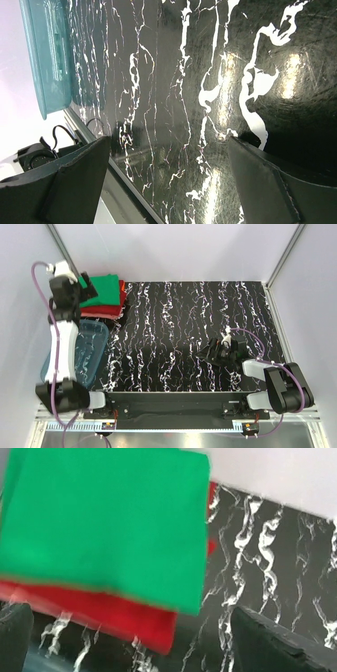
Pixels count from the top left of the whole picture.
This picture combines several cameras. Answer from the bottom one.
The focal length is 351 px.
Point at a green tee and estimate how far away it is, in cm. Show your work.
Pixel: (103, 534)
Edges: (1, 492), (207, 530)
Span in the image = √((207 - 1)² + (530 - 492)²) = 209 px
Actual span ≈ 22.7 cm
Distance from the camera = focal length × actual span / span in the image = 351 × 22.7 / 209 = 38.1 cm
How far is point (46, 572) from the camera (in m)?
0.349
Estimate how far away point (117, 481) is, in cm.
39.3
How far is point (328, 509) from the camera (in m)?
0.575
